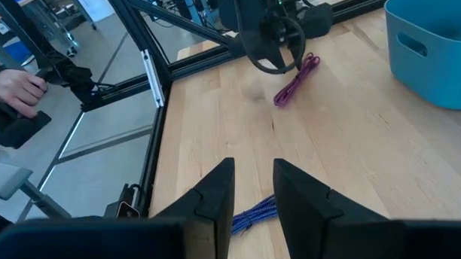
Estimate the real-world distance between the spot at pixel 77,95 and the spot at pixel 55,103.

315.4 centimetres

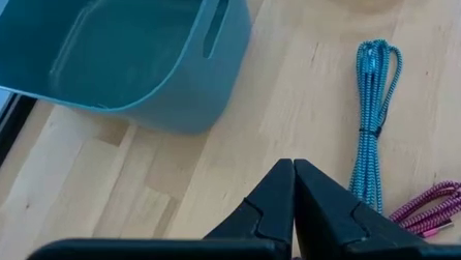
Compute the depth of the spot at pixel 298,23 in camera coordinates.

34.1 centimetres

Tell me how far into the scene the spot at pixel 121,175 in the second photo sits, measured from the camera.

35.7 centimetres

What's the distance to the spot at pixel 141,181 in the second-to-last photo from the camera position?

45.4 centimetres

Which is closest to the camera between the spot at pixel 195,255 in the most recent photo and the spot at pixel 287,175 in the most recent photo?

The spot at pixel 195,255 in the most recent photo

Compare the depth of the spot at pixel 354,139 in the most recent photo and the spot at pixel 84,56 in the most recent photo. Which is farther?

The spot at pixel 84,56 in the most recent photo

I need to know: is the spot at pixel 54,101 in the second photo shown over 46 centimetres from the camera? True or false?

False

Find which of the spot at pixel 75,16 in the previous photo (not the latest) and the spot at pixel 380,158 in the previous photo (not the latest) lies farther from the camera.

The spot at pixel 75,16 in the previous photo (not the latest)

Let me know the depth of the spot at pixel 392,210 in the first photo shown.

28.1 centimetres

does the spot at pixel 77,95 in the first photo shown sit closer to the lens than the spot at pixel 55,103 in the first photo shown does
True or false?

True

